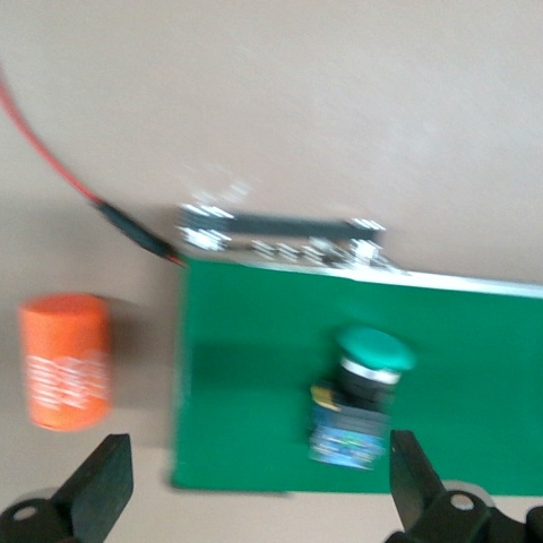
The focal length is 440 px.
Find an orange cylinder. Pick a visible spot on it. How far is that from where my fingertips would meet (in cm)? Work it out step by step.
Where the fingertips would meet: at (263, 442), depth: about 16.4 cm
Orange cylinder: at (65, 327), depth: about 26.9 cm
Forward = object depth - fingertip depth = 26.9 - 16.4 = 10.5 cm
Right of the fingertips: about -12.9 cm
Down from the fingertips: about -3.1 cm
Total distance = sqrt(forward^2 + right^2 + down^2) = sqrt(10.5^2 + (-12.9)^2 + (-3.1)^2) = 16.9 cm
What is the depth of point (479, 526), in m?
0.096
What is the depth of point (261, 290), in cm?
25.2
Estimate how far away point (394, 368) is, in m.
0.257
